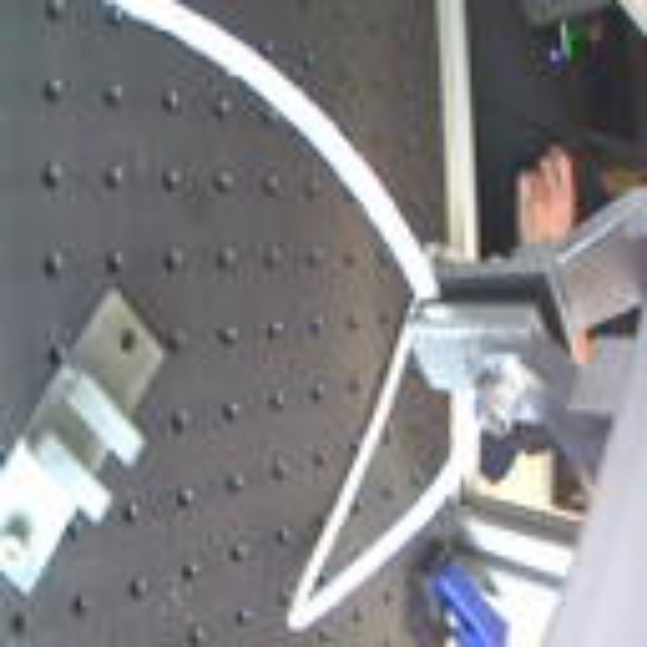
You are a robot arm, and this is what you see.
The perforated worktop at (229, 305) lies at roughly two hundred twenty-nine millimetres from the camera.
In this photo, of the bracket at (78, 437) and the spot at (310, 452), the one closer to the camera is the bracket at (78, 437).
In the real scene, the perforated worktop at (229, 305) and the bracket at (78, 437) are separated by seventy-eight millimetres, point to point.
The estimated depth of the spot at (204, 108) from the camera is two hundred twenty millimetres.
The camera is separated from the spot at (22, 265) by one hundred seventy-two millimetres.
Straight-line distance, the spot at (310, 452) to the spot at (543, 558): one hundred sixty millimetres.
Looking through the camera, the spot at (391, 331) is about two hundred ninety-six millimetres away.
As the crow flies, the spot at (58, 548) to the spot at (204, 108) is one hundred forty-nine millimetres.
